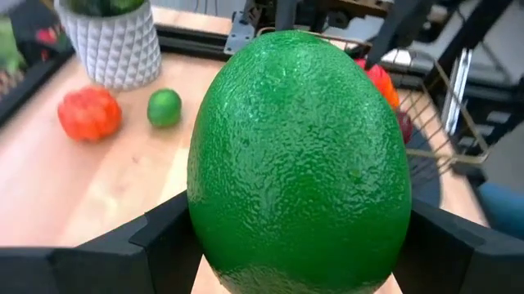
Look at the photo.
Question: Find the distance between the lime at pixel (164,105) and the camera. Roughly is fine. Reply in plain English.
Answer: Looking through the camera, the lime at pixel (164,105) is about 39 centimetres away.

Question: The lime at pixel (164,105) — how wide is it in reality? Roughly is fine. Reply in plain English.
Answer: The width of the lime at pixel (164,105) is 5 centimetres.

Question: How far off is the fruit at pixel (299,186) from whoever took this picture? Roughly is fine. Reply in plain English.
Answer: The camera's distance to the fruit at pixel (299,186) comes out to 6 centimetres.

